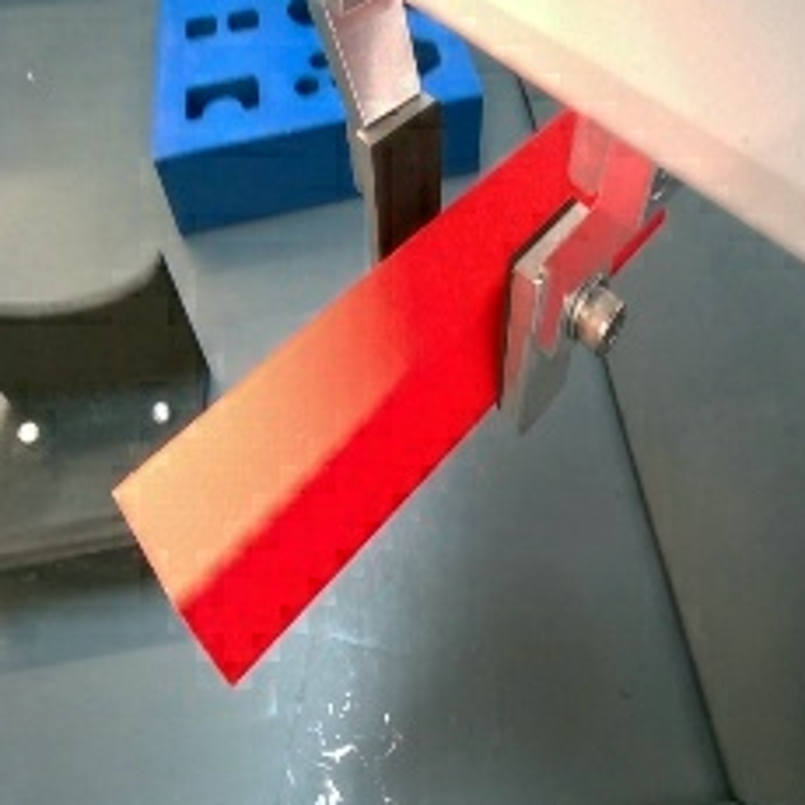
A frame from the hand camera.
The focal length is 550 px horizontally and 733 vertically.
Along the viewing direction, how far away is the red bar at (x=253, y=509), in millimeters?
101

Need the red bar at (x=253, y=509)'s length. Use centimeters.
11

